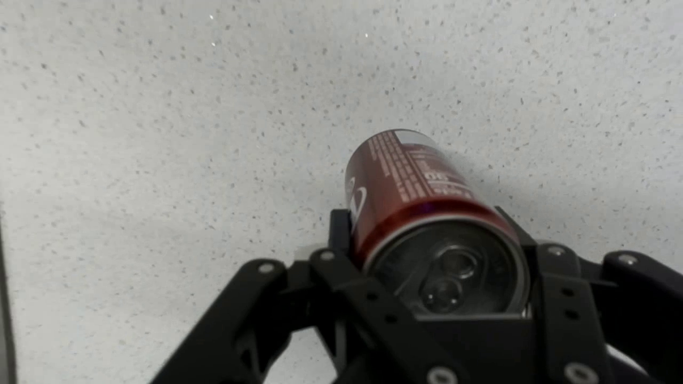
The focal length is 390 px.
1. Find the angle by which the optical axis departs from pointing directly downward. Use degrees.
around 23°
